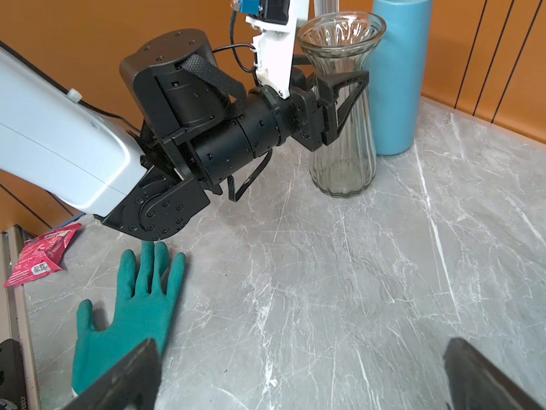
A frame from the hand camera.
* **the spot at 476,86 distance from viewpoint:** 48.5 centimetres
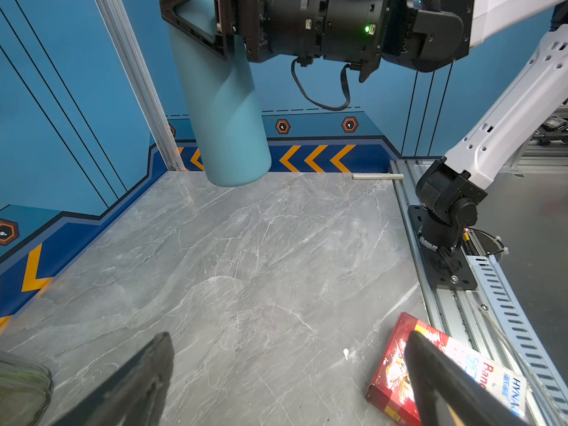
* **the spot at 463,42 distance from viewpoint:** 22.4 centimetres
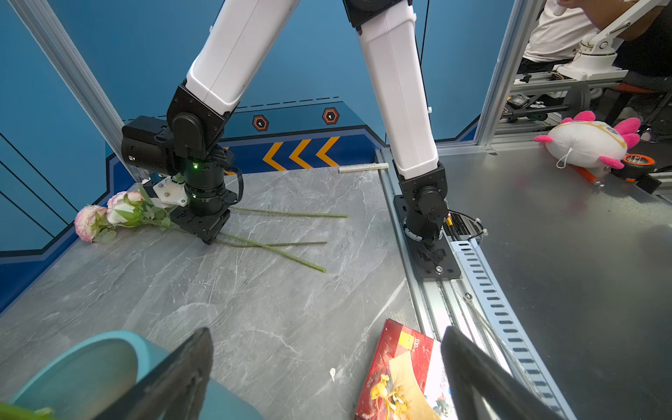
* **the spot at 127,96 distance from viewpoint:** 61.7 centimetres
